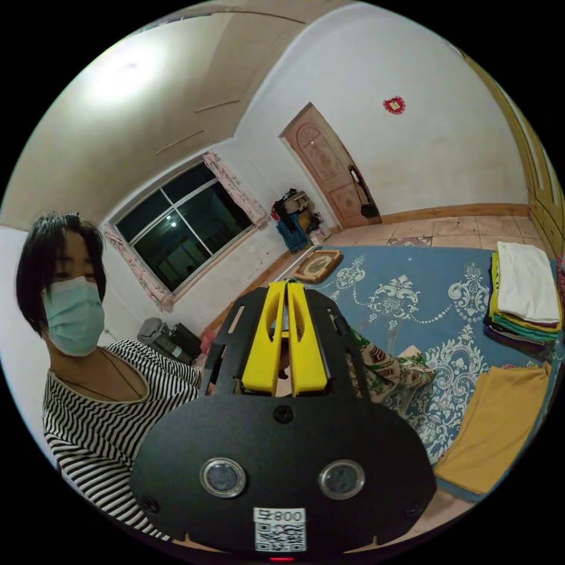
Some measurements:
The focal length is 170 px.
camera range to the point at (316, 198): 3.47 m.
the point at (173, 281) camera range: 3.50 m.
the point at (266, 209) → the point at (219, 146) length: 2.26 m.
